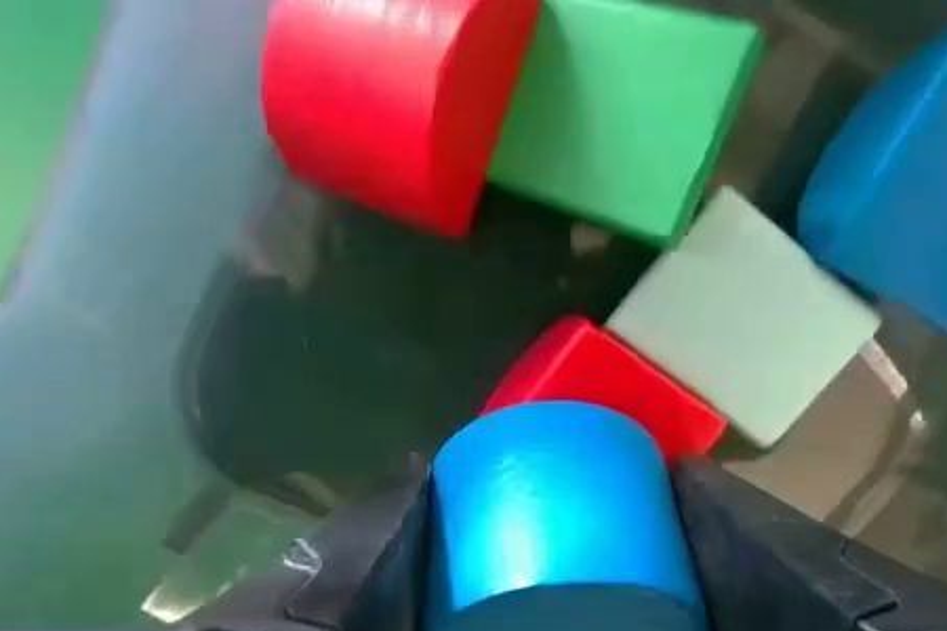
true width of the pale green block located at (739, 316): 35 mm
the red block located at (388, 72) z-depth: 91 mm
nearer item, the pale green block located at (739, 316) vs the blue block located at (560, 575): the blue block
